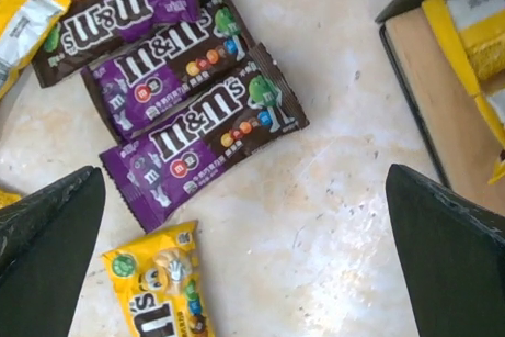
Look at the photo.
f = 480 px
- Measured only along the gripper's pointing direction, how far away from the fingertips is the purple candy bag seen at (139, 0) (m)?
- It's 0.174 m.
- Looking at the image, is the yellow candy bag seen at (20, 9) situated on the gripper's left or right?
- It's left for the yellow candy bag seen at (20, 9).
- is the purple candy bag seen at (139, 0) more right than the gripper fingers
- no
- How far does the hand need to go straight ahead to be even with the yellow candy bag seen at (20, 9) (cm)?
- Approx. 17.5 cm.
